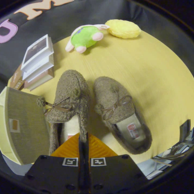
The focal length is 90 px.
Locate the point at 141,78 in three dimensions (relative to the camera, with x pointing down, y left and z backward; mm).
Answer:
(-68, -147, -258)

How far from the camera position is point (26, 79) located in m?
0.303

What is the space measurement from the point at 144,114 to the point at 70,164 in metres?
0.233

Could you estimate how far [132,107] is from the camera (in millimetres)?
166

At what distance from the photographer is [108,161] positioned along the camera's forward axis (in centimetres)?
6.0

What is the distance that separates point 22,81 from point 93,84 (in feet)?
1.256

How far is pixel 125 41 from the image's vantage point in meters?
0.327

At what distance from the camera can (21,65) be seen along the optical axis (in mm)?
366

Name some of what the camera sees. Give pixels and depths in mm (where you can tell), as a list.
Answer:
- bench [153,80]: 246 mm
- yellow cushion [123,28]
- box [24,129]: 163 mm
- plush toy [84,36]: 265 mm

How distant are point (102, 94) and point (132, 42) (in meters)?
0.354

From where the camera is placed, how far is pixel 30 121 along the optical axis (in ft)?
0.664

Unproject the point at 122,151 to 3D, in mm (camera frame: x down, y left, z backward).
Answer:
(175, -81, -200)

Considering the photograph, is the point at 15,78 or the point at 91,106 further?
the point at 15,78

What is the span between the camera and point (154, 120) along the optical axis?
21.0 cm

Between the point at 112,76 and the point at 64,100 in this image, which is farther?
the point at 112,76

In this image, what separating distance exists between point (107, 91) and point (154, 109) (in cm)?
16.2

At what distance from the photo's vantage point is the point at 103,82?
0.210 meters

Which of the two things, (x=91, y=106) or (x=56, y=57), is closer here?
(x=91, y=106)
